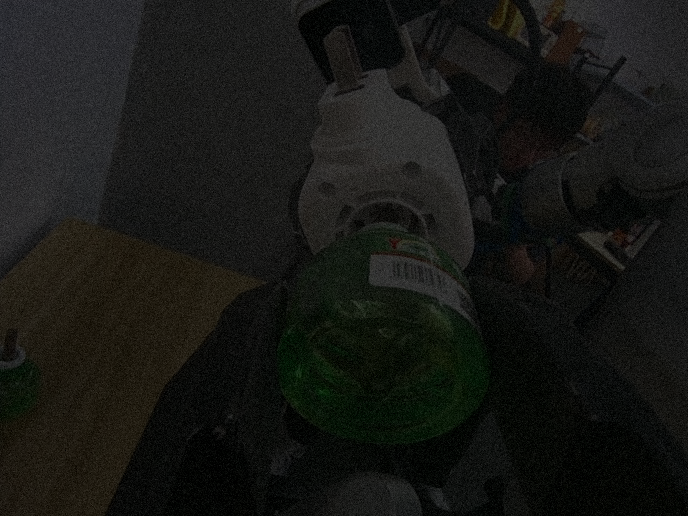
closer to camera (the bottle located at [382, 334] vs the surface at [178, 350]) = The bottle located at [382, 334].
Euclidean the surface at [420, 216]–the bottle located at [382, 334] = 0.057 m.
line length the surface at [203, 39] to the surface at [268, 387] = 0.709 m.
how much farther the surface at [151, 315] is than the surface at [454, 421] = 0.389 m.
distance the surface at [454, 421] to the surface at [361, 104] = 0.086 m.
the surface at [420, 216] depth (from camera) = 0.129 m.
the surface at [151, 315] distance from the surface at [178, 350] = 0.062 m.
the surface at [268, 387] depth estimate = 0.076 m.
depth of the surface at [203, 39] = 0.651 m.
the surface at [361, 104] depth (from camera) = 0.120 m.
